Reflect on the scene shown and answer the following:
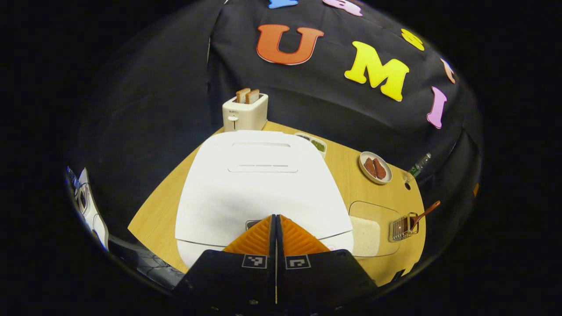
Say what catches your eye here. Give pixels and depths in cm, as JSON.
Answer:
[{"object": "toaster", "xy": [244, 115], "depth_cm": 40.3}]

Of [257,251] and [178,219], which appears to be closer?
[257,251]

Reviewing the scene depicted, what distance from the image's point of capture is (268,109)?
65.8 centimetres

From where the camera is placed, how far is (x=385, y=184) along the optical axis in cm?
44.7

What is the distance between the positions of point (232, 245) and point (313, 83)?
67.3 cm

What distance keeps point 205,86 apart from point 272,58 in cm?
37.1

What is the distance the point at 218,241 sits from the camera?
116mm

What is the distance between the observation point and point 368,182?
44.1 centimetres

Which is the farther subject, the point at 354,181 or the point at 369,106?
the point at 369,106

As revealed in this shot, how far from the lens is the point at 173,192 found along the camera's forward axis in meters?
0.293

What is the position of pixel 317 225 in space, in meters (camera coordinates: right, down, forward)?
(0.044, 0.087, 0.144)

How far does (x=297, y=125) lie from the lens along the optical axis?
69.2 centimetres

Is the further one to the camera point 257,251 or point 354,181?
point 354,181

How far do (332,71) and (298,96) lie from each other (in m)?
0.215

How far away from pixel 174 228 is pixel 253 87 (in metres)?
0.702

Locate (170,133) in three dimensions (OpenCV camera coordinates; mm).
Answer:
(-565, -157, 539)

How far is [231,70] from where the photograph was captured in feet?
1.722

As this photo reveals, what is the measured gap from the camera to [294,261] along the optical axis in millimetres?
62
